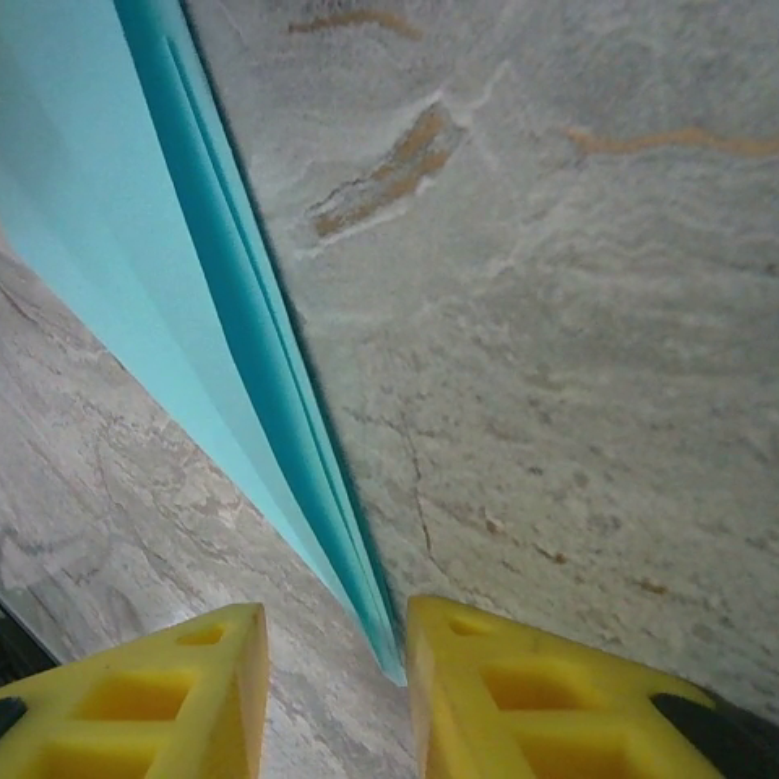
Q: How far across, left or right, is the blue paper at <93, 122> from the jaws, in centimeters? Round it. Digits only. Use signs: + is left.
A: +4
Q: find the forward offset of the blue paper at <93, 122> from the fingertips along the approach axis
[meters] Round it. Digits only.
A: 0.05
